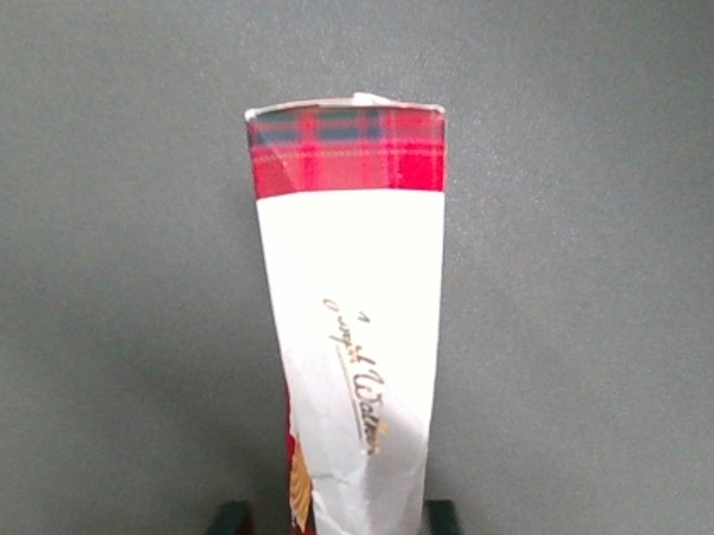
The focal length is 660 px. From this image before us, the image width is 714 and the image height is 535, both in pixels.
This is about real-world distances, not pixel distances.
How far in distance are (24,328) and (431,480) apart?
15.8 centimetres

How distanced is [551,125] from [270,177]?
0.14 m

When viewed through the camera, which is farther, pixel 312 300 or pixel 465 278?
pixel 465 278

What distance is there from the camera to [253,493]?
0.775ft

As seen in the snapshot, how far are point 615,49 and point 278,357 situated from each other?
0.17 m

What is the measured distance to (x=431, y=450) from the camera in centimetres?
23.7

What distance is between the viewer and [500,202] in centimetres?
23.8

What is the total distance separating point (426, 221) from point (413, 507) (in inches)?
2.37

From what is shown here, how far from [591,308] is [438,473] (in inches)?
3.29

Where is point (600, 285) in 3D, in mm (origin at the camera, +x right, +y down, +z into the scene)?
(90, 7, 238)

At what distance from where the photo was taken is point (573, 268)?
0.24 m

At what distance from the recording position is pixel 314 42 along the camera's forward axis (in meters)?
0.24

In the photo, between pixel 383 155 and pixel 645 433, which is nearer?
pixel 383 155

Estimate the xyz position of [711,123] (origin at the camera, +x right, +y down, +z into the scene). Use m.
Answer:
(0.130, -0.053, 0.239)

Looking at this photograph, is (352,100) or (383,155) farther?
(352,100)

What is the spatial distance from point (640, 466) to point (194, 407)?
168mm

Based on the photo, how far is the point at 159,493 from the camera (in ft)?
0.78

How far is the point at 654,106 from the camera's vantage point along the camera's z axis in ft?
0.78

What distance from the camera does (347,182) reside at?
0.13m

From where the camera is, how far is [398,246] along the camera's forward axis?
0.444ft

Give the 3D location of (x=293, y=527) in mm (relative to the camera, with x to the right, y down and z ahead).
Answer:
(-22, 92, 224)
